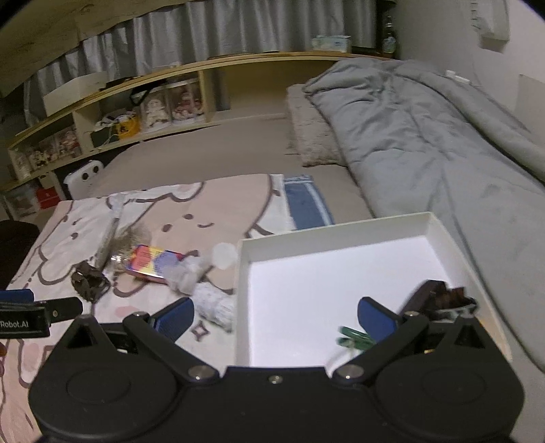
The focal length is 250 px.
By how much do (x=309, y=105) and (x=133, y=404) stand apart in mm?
861

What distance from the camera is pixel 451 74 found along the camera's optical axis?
558 millimetres

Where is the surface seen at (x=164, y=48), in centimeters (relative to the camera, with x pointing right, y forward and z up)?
(-60.0, 95.8, 99.1)

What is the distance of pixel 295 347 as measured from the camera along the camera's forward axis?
0.949 ft

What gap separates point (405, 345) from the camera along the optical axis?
6.5cm

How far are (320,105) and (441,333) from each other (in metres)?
0.749

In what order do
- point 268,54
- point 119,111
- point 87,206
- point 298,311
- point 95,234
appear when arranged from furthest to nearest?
point 119,111, point 268,54, point 87,206, point 95,234, point 298,311

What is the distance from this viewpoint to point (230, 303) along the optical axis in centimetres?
32.3

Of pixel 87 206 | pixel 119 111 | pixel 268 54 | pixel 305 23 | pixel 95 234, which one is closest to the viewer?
pixel 95 234

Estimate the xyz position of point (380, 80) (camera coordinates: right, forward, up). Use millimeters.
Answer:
(314, 625, 480)

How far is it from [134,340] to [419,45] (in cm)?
141.0

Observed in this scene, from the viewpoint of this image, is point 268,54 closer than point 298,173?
No

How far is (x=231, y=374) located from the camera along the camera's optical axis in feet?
0.178

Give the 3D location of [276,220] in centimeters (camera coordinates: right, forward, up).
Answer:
(-0.4, 47.9, 3.0)

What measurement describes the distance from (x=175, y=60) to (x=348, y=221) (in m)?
1.242

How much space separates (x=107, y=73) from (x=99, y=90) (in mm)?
231

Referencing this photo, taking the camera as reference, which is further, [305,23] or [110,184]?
[305,23]

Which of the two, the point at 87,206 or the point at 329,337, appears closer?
the point at 329,337

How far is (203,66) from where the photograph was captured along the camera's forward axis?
82.7cm

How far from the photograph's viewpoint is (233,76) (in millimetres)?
1086

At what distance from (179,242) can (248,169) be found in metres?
0.345

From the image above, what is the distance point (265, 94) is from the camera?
1.157 metres

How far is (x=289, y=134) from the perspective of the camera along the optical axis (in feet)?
2.874
